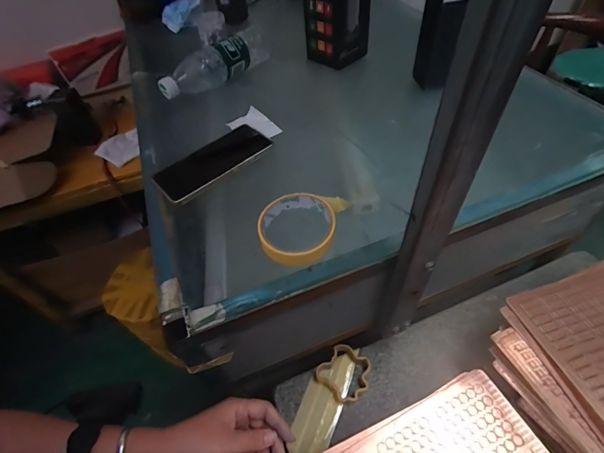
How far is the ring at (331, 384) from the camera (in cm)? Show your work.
Edges: (317, 365), (357, 400)
Real size ≈ 7.9 cm
Size in pixels = √((357 - 317)² + (400 - 365)²) = 53 px
Focal length ≈ 330 px
Distance from the camera = focal length · real size / size in pixels = 330 · 7.9 / 53 = 49.2 cm
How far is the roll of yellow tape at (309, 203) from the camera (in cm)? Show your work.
Edges: (264, 207), (351, 206)
Real size ≈ 9.5 cm
Size in pixels = √((351 - 264)² + (207 - 206)²) = 87 px
Distance from the camera = focal length · real size / size in pixels = 330 · 9.5 / 87 = 36.0 cm
